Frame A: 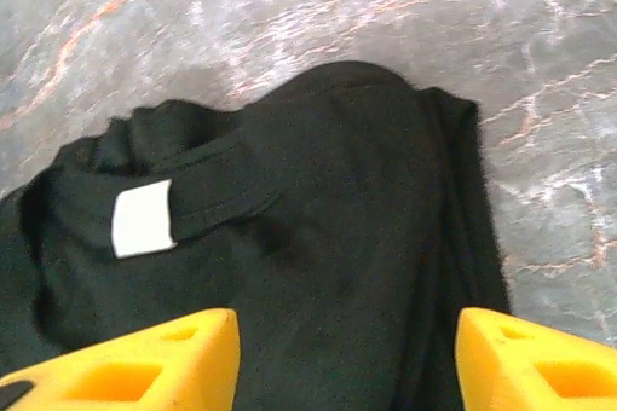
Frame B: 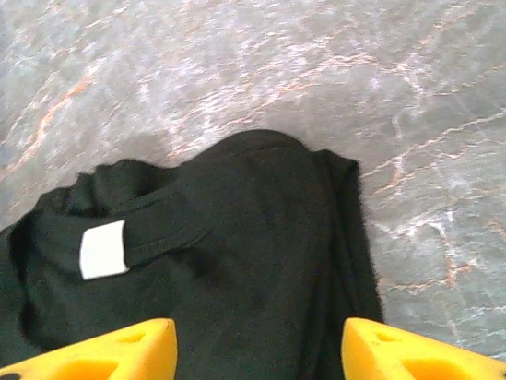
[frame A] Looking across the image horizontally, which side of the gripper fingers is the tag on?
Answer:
left
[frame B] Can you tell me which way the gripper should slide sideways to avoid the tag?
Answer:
right
